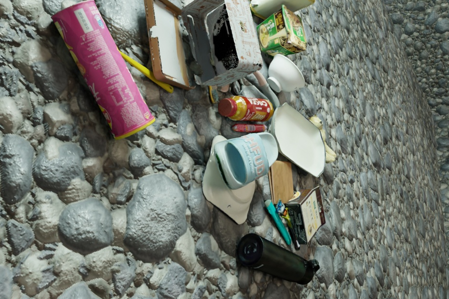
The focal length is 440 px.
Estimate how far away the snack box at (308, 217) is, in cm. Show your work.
Endpoints: (301, 190), (310, 241)
Physical size ≈ 13.8 cm
Size in the image = √((310 − 301)² + (241 − 190)²) = 52 px
Distance from the camera = focal length × physical size / size in the image = 440 × 13.8 / 52 = 116.8 cm
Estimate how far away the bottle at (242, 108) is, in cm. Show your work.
Endpoints: (218, 107), (274, 109)
Physical size ≈ 13.2 cm
Size in the image = √((274 − 218)² + (109 − 107)²) = 56 px
Distance from the camera = focal length × physical size / size in the image = 440 × 13.2 / 56 = 103.7 cm
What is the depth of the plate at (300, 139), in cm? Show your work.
Endpoints: (271, 117), (325, 161)
Physical size ≈ 19.6 cm
Size in the image = √((325 − 271)² + (161 − 117)²) = 70 px
Distance from the camera = focal length × physical size / size in the image = 440 × 19.6 / 70 = 123.2 cm
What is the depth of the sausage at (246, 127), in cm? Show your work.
Endpoints: (231, 127), (266, 128)
Physical size ≈ 8.5 cm
Size in the image = √((266 − 231)² + (128 − 127)²) = 35 px
Distance from the camera = focal length × physical size / size in the image = 440 × 8.5 / 35 = 106.9 cm
